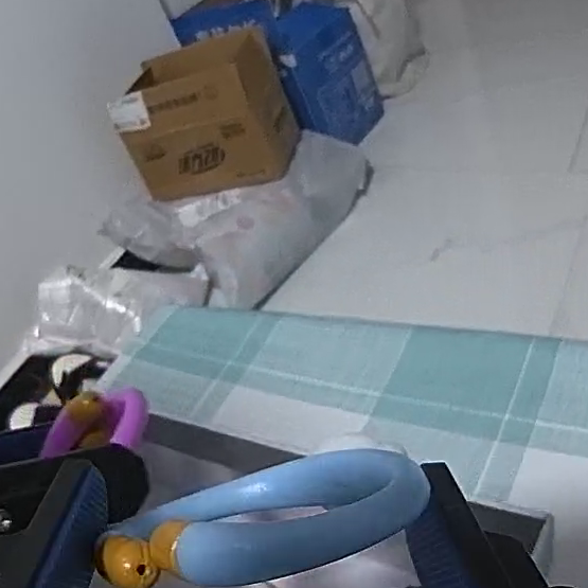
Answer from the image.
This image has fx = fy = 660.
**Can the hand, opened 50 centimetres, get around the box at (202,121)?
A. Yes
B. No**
A

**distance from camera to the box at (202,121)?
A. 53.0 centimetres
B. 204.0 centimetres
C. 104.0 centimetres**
C

